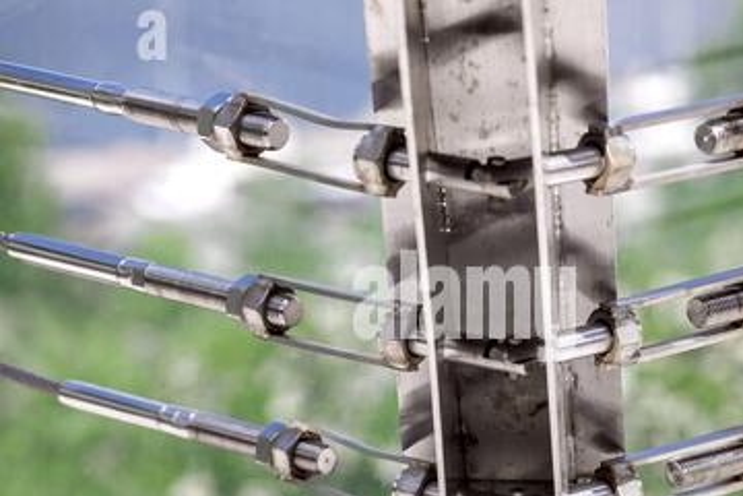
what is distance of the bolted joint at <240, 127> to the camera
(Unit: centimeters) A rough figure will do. 103
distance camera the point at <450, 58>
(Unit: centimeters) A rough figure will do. 102
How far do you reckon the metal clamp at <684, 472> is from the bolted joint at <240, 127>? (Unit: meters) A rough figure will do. 0.22
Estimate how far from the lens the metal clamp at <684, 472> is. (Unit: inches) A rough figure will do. 41
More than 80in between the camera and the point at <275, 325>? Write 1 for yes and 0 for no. 0
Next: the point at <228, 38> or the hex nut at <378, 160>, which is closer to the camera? hex nut at <378, 160>
